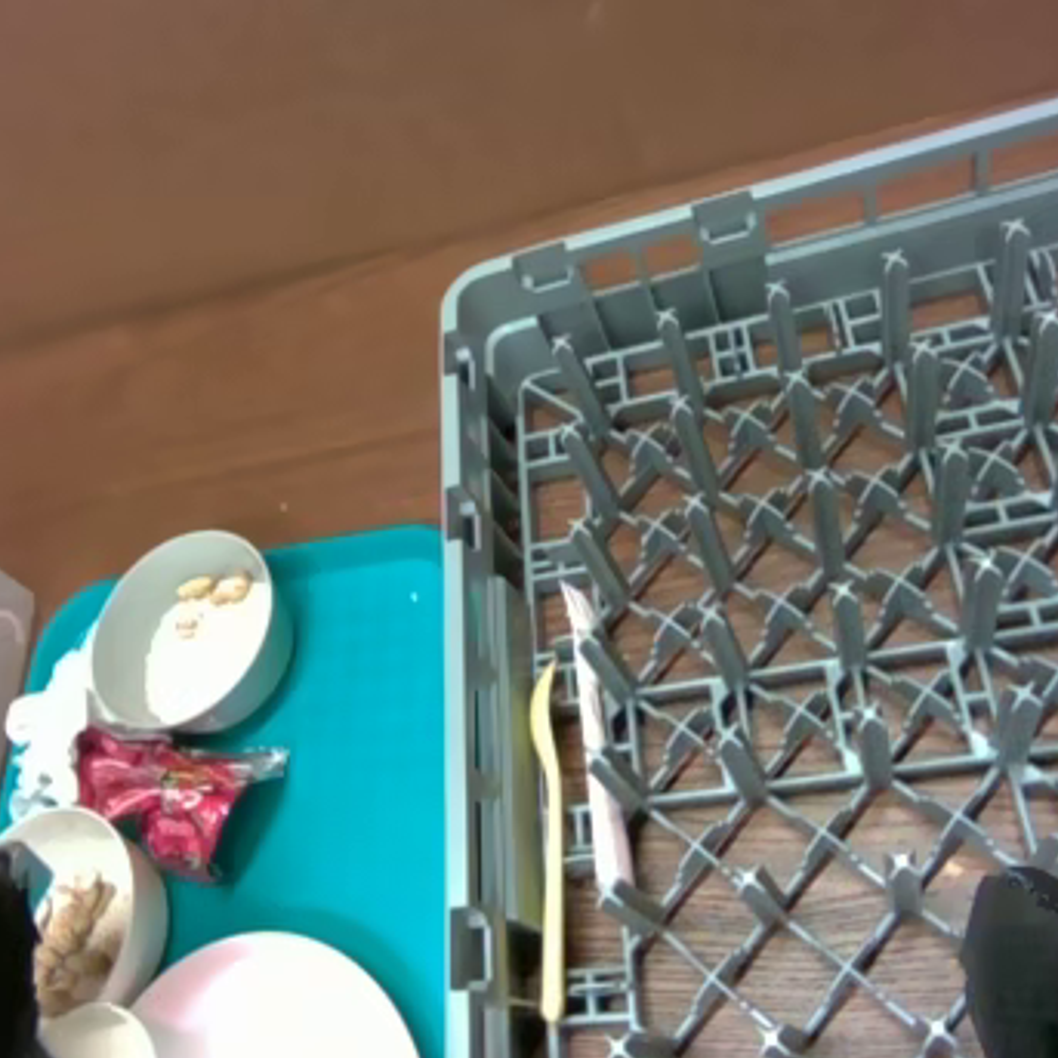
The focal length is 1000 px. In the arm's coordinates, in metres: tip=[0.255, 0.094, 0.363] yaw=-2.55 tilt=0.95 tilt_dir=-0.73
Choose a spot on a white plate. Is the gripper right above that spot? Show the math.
White plate: pixel (269, 997)
Where the gripper would land: (801, 1036)
Offset right in the picture ≈ -0.244 m
Offset up in the picture ≈ 0.018 m
Picture right, in the arm's axes = (cos(yaw), sin(yaw)) = (cos(-2.55), sin(-2.55)) = (-0.830, -0.558)
Picture up, in the arm's axes = (-sin(yaw), cos(yaw)) = (0.558, -0.830)
Move = offset right * picture right + offset up * picture up = -0.244 * (-0.830, -0.558) + 0.018 * (0.558, -0.830) = (0.213, 0.121) m
New position = tip + move = (0.255, 0.094) + (0.213, 0.121) = (0.468, 0.215) m
Distance to move = sqrt(0.213^2 + 0.121^2) = 0.245 m
Lined up (within 0.02 m)? 0.245 >= 0.02, so no
